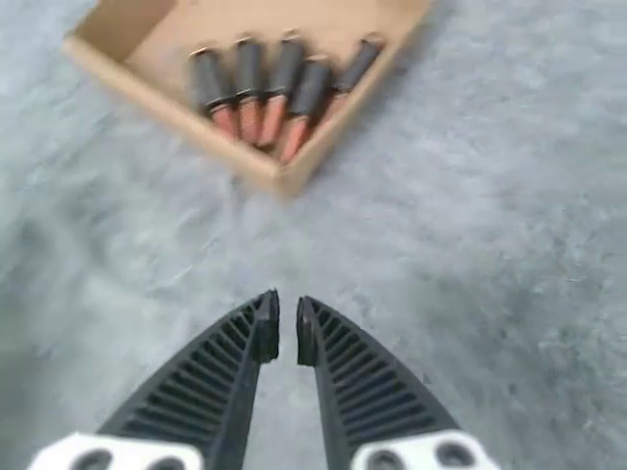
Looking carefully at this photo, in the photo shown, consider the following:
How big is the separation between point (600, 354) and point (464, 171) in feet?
0.383

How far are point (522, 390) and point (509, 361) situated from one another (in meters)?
0.014

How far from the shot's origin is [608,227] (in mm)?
240

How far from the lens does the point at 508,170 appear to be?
25.5cm

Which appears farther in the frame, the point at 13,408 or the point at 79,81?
the point at 79,81

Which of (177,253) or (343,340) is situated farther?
(177,253)

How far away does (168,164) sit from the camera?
0.271m

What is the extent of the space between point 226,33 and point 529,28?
0.659 feet

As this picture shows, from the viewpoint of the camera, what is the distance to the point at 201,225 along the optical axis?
0.836 feet

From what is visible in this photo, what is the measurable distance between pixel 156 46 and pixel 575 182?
27.8 cm

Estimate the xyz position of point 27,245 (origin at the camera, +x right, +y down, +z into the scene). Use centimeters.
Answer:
(-17.3, 0.6, 26.0)

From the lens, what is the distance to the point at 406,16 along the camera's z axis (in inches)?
11.51

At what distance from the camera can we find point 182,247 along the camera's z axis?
251 mm

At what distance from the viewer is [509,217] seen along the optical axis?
246 millimetres

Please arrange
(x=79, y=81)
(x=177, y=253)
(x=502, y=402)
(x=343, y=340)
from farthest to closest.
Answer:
(x=79, y=81)
(x=177, y=253)
(x=502, y=402)
(x=343, y=340)

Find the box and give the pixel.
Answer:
(167,95)

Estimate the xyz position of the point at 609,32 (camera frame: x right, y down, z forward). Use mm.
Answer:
(184, -131, 283)

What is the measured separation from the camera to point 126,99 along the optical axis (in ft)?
0.956
